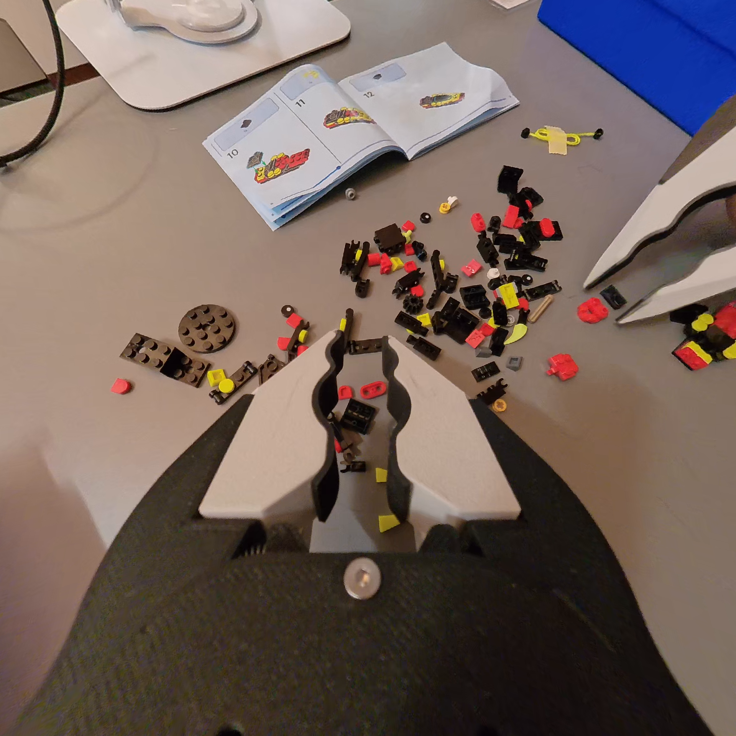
Please tell me the depth of the spot at (22, 363) as seen from the camera.
The depth is 0.175 m.
How far back from the spot at (682, 303) is the spot at (154, 84) along the optical axis?
The gap is 0.071 m.
From where this photo was taken, how far away is the spot at (247, 488)?
Maybe 0.068 m.
